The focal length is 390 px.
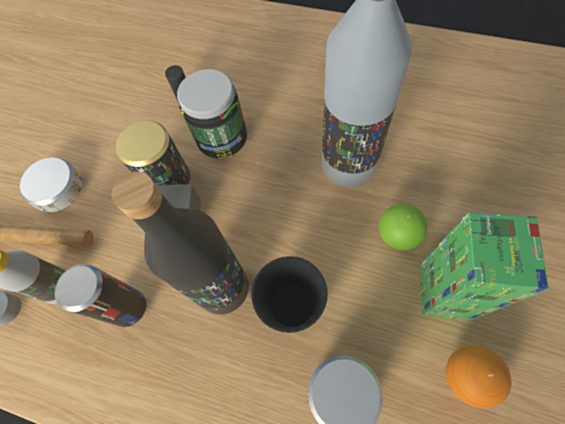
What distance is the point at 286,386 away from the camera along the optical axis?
0.491m

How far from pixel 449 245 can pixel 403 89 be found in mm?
348

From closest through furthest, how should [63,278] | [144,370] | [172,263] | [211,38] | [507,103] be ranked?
1. [172,263]
2. [63,278]
3. [144,370]
4. [507,103]
5. [211,38]

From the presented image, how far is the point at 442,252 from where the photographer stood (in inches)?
17.45

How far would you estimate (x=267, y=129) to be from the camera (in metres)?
0.652

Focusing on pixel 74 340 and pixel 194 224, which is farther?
pixel 74 340

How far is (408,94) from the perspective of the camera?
0.661 meters

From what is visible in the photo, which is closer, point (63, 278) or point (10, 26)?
point (63, 278)

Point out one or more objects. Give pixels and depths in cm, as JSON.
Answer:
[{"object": "box", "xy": [483, 267], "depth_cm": 35.0}, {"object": "can", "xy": [99, 296], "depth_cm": 42.3}]

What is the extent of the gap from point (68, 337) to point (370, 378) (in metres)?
0.410

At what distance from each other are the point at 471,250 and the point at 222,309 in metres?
0.305

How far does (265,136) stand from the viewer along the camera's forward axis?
0.647 m

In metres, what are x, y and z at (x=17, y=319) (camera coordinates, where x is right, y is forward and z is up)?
(-0.376, 0.550, -0.152)

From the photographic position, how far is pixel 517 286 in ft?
1.124

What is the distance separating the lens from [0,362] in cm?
52.8

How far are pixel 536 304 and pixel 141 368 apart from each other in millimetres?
526

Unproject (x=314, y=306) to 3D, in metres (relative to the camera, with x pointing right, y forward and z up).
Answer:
(0.043, 0.513, -0.125)

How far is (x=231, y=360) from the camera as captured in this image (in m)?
0.508
